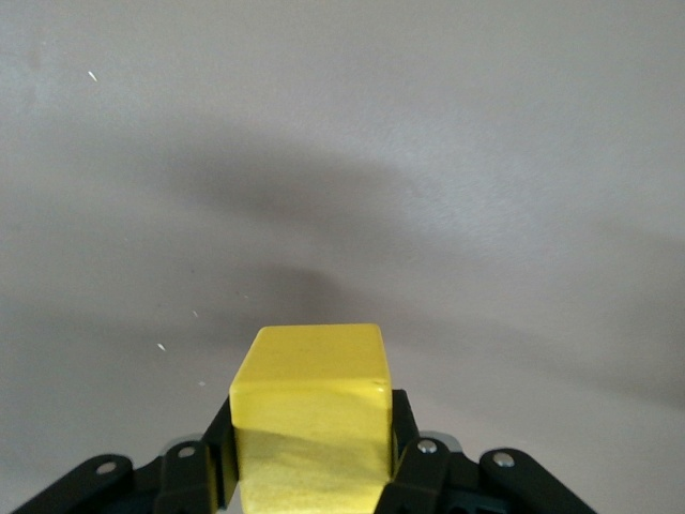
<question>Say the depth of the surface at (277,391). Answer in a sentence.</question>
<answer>Relative to the camera, the surface at (277,391) sits at a depth of 131 millimetres.</answer>
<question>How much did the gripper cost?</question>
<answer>I can't tell the gripper's price from the photo.</answer>
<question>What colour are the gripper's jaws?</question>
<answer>Black</answer>
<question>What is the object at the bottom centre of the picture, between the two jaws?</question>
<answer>It is a yellow block.</answer>
